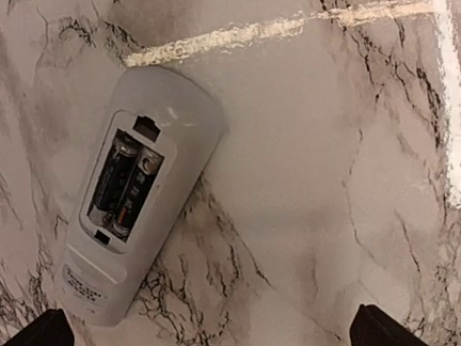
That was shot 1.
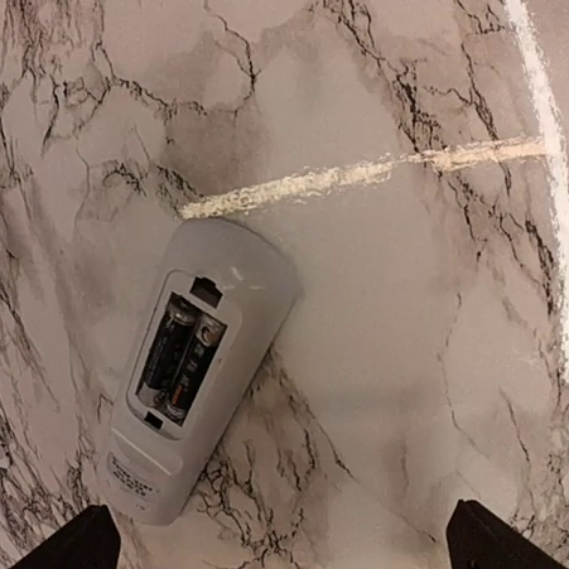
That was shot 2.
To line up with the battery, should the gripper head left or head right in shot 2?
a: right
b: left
b

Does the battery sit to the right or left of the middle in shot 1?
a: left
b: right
a

